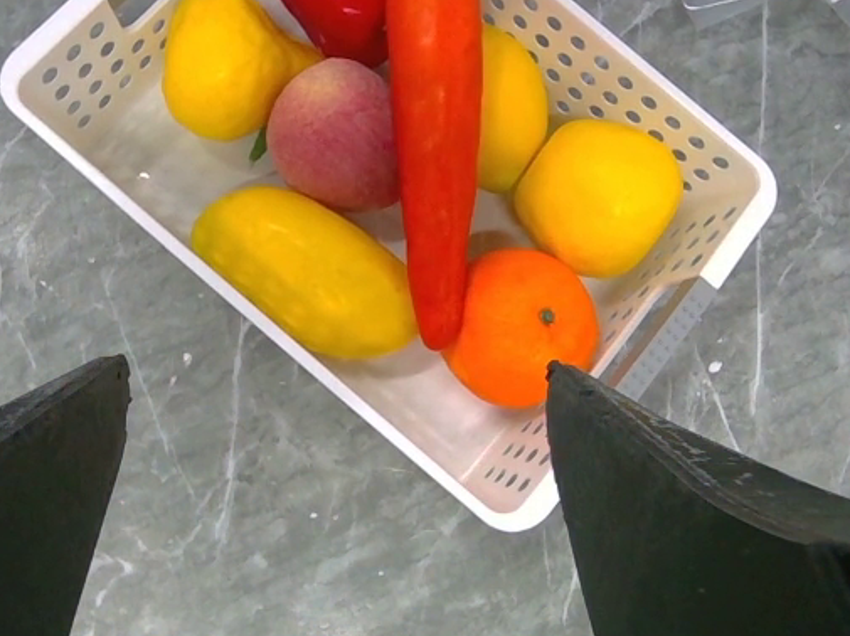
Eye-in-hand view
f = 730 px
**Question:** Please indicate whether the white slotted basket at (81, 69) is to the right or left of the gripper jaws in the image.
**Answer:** left

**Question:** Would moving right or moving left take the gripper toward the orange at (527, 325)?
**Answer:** right

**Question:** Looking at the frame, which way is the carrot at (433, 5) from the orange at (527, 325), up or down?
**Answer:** up

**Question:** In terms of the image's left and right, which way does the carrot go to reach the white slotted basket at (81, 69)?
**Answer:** left

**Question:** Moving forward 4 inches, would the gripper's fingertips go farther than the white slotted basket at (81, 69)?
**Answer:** No

